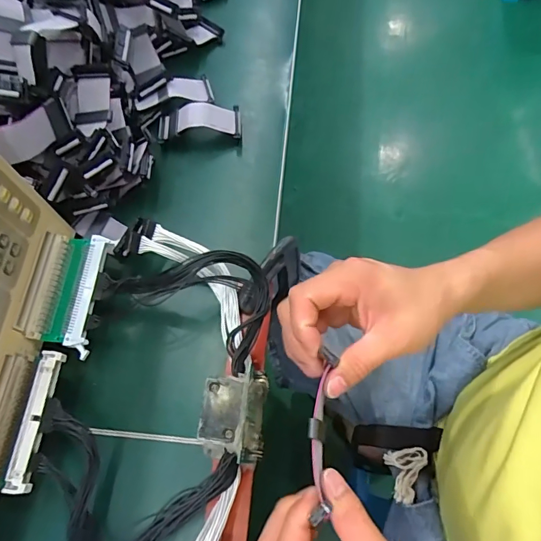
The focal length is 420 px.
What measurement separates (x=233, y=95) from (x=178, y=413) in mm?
350

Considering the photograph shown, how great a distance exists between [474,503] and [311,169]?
1148mm

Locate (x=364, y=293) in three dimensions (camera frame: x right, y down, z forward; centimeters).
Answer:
(6.4, 1.6, 28.8)

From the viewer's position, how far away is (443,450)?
15.93 inches

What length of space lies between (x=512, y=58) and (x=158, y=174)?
5.453 feet

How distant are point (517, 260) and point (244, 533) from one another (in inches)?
11.90

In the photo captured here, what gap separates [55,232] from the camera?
379mm

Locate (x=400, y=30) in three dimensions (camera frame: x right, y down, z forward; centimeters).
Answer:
(53.2, -98.1, 173.5)

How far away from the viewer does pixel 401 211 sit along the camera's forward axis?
1.274 m

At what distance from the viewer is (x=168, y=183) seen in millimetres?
450

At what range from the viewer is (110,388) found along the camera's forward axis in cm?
36.8

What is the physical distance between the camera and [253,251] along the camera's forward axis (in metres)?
0.421

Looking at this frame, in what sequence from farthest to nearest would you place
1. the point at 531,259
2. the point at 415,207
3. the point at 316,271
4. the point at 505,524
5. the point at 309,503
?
the point at 415,207, the point at 316,271, the point at 531,259, the point at 505,524, the point at 309,503

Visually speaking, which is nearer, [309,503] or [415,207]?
[309,503]

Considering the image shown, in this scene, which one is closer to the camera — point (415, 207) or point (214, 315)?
point (214, 315)

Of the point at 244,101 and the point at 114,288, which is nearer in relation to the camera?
the point at 114,288

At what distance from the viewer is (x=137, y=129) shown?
18.59 inches

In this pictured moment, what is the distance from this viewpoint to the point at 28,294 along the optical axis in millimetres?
346

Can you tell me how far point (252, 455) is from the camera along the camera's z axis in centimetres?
28.7

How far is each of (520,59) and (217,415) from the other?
1.830 metres

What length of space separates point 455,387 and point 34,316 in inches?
16.43

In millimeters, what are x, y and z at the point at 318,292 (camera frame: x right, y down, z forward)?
(32, 15, 282)

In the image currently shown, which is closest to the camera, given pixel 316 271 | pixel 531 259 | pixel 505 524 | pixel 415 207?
pixel 505 524
